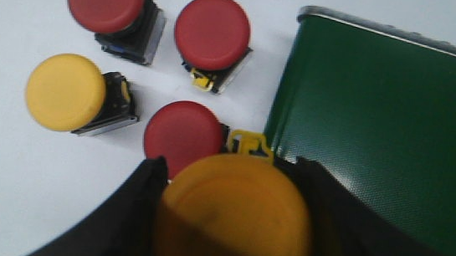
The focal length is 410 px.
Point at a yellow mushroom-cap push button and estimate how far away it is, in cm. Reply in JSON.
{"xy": [79, 99], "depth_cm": 19.9}
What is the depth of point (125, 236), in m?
0.080
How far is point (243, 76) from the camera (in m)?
0.275
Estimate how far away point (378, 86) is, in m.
0.202
